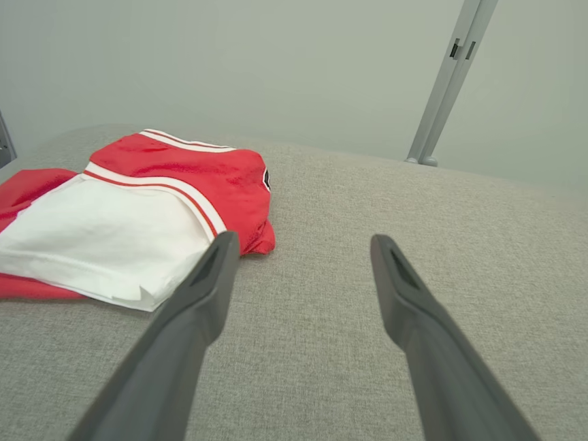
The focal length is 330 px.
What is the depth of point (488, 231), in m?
0.33
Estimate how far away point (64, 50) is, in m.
0.64
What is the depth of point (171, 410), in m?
0.06
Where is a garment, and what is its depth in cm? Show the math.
Location: (111, 238)
Edges: (30, 277), (263, 161)
Apparent size = √((263 − 30)² + (277 − 161)²) = 260 px
True size ≈ 18.3 cm
Distance = focal length × true size / apparent size = 330 × 18.3 / 260 = 23.2 cm
